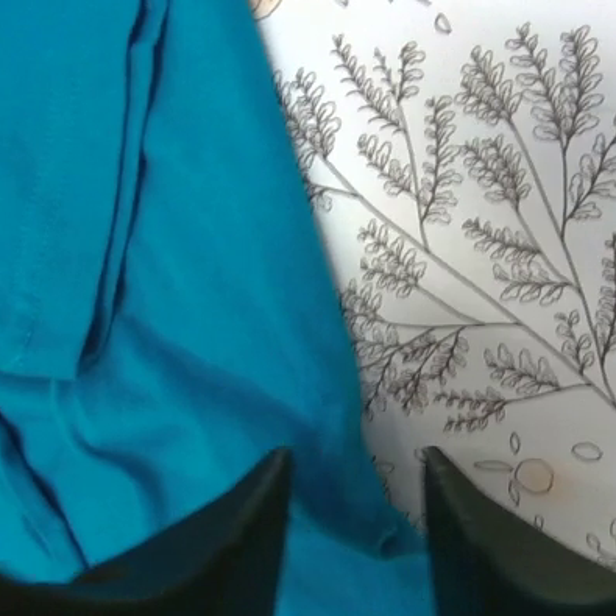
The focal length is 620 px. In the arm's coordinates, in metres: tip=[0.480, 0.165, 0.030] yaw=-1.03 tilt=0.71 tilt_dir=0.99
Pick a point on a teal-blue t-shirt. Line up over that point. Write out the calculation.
Teal-blue t-shirt: pixel (102, 323)
Where the gripper would land: (370, 445)
Gap right in the image ≈ -0.078 m
Gap up in the image ≈ 0.029 m
Image right, in the arm's axes = (cos(yaw), sin(yaw)) = (cos(-1.03), sin(-1.03)) = (0.515, -0.857)
Image up, in the arm's axes = (-sin(yaw), cos(yaw)) = (0.857, 0.515)
Move = gap right × image right + gap up × image up = -0.078 × (0.515, -0.857) + 0.029 × (0.857, 0.515) = (-0.015, 0.082) m
New position = tip + move = (0.480, 0.165) + (-0.015, 0.082) = (0.465, 0.247) m
Distance to move = √((-0.015)² + 0.082²) = 0.083 m
Lined up to begin with (within 0.02 m)? 0.083 ≥ 0.02, so no
